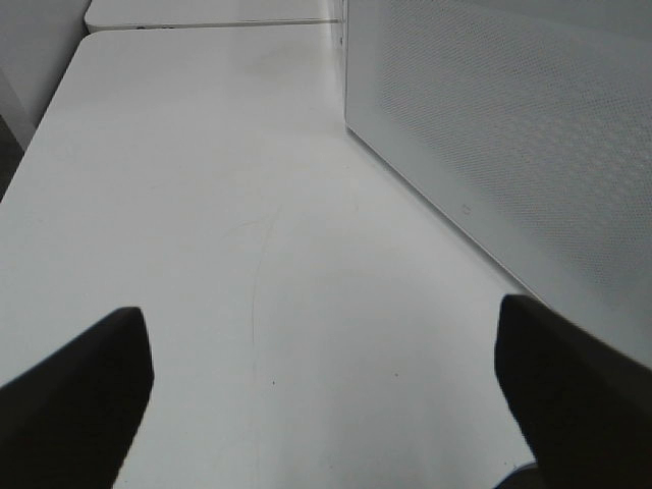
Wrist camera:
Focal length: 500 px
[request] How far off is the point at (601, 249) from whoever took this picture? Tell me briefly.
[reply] The point at (601, 249) lies at roughly 32.6 cm from the camera.
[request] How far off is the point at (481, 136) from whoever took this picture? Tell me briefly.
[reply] The point at (481, 136) lies at roughly 37.9 cm from the camera.
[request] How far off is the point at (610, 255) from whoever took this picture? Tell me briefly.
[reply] The point at (610, 255) lies at roughly 32.1 cm from the camera.
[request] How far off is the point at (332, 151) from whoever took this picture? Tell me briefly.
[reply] The point at (332, 151) lies at roughly 53.0 cm from the camera.
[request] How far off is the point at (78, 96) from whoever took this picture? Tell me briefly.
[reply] The point at (78, 96) lies at roughly 60.9 cm from the camera.
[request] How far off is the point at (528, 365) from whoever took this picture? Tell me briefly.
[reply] The point at (528, 365) lies at roughly 10.7 cm from the camera.
